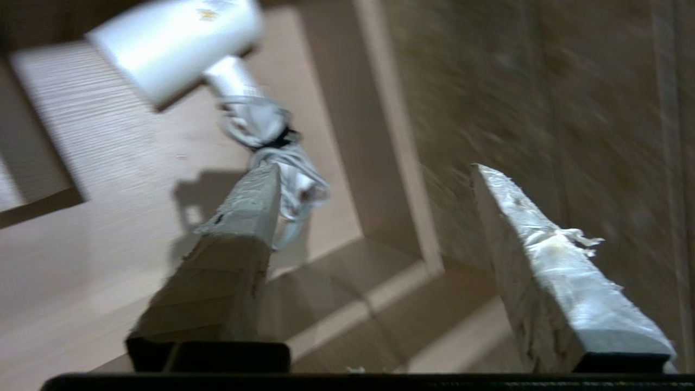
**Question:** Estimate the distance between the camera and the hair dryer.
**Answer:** It's about 10.4 inches away.

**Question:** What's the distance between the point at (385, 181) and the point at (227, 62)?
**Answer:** 7.0 inches

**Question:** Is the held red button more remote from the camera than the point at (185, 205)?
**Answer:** The camera can't see the held red button from here.

